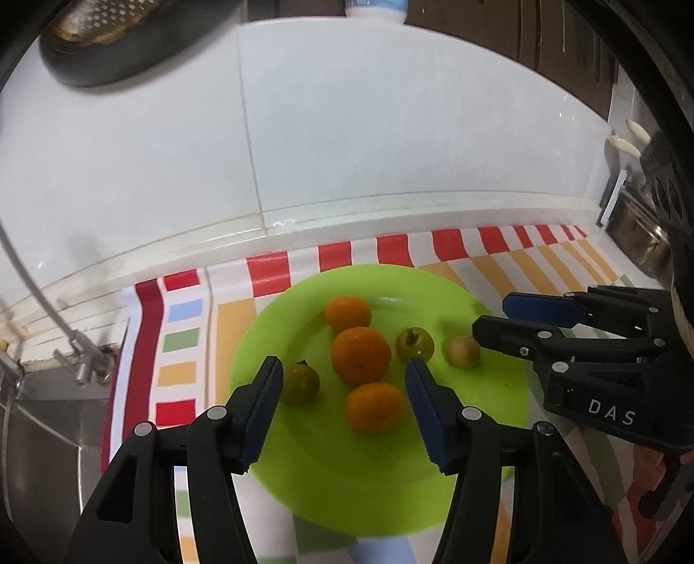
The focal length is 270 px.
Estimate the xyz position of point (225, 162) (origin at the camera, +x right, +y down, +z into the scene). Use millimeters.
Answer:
(-103, -116, 196)

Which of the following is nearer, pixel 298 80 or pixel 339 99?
pixel 298 80

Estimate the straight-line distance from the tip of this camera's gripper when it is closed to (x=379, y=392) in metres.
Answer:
0.04

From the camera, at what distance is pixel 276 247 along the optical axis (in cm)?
25.8

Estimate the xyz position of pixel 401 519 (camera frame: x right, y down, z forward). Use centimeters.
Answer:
(3.3, 12.7, 10.8)

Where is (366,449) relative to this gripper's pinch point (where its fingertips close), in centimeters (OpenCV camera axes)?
(1.5, 6.4, 1.9)

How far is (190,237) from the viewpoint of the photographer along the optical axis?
0.23 metres

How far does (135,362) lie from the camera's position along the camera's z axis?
0.631 ft

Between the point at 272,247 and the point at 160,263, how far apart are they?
0.12 metres

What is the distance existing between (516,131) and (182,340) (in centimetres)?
44.4

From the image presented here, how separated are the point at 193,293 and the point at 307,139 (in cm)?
18.8

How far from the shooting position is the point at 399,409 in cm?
15.0

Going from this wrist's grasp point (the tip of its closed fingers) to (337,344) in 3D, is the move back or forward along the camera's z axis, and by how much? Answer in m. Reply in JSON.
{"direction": "forward", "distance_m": 0.047}

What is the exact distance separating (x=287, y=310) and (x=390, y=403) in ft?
0.36

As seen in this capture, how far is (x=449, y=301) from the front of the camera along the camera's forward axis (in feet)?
0.72

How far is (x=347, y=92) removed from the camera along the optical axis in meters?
0.18

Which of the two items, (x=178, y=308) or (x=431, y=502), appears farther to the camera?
(x=178, y=308)

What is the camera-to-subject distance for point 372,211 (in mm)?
275

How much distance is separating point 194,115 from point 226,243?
12.9 cm

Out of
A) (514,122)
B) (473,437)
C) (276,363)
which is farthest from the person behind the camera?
(514,122)

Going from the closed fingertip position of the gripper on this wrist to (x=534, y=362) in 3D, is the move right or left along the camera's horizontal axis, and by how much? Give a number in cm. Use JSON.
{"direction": "right", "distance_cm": 8.2}

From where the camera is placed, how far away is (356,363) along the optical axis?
0.17m

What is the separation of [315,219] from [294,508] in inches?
9.78

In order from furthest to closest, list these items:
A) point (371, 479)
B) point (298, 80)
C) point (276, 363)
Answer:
point (298, 80), point (371, 479), point (276, 363)

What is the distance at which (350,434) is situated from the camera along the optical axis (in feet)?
0.52

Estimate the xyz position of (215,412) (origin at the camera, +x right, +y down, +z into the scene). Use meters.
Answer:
(-0.042, 0.039, 0.074)

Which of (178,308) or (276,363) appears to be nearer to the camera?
(276,363)
